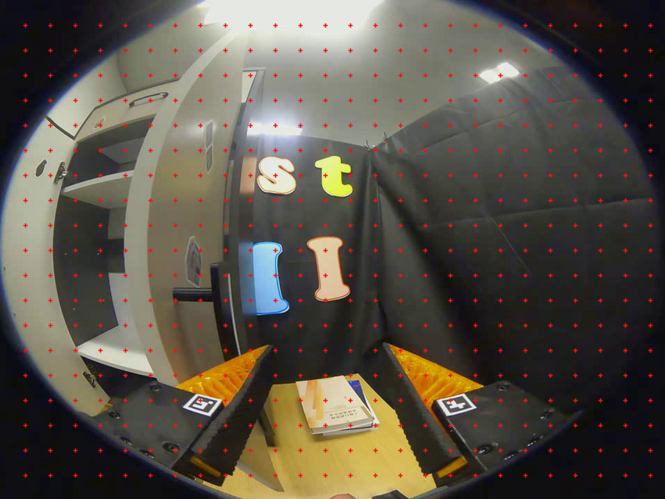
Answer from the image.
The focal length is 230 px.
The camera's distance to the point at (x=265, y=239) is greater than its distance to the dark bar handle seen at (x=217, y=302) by 27.7 in.
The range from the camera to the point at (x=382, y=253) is 39.9 in.
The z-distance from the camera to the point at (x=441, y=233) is 29.1 in.
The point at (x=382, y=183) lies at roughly 42.0 in from the camera.
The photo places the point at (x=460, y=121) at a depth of 23.6 in.
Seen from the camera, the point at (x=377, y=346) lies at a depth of 37.1 in.
